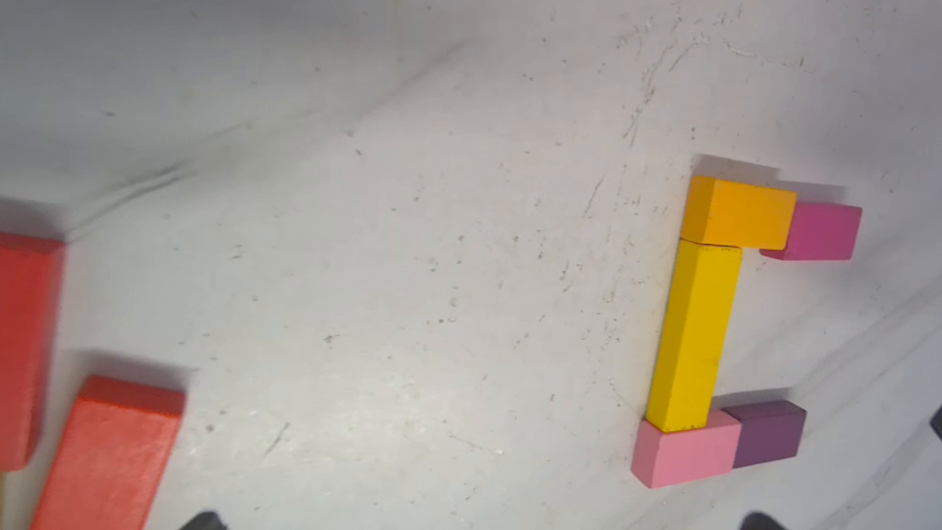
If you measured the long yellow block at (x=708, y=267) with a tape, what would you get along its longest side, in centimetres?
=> Based on the photo, the length of the long yellow block at (x=708, y=267) is estimated at 9.0 centimetres.
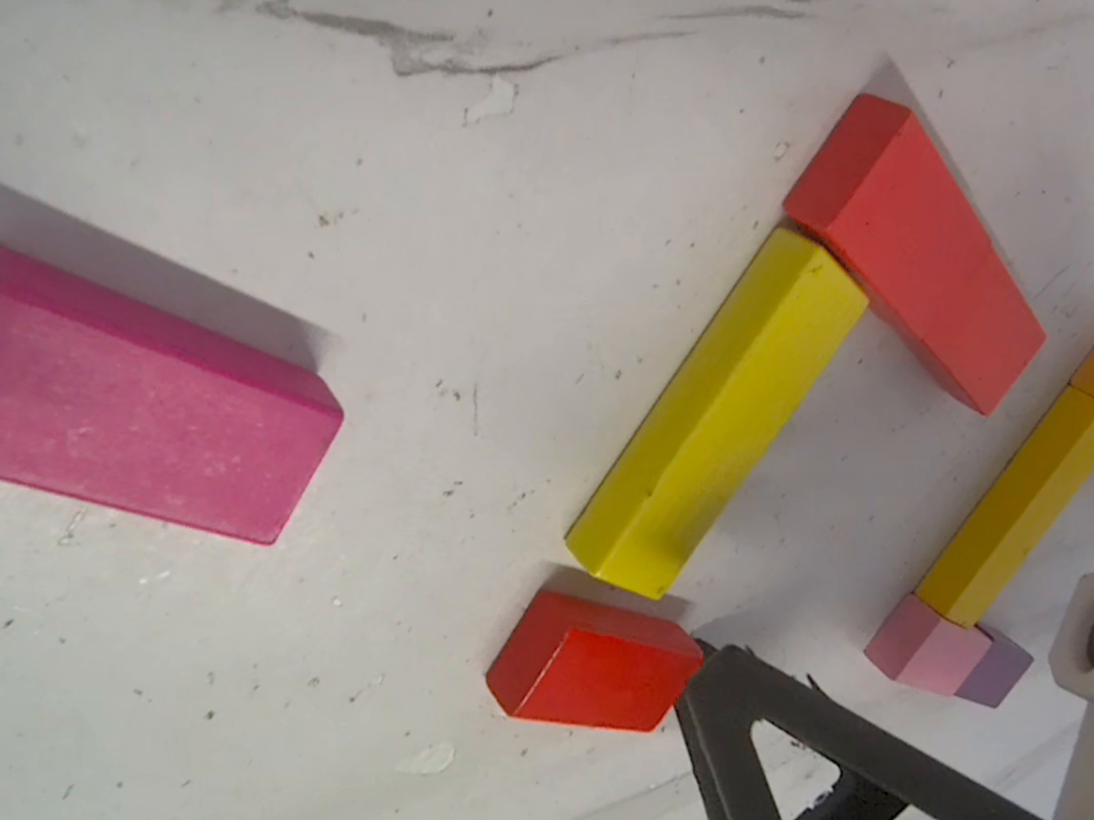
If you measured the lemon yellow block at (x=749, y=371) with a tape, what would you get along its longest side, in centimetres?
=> Based on the photo, the length of the lemon yellow block at (x=749, y=371) is estimated at 8.9 centimetres.
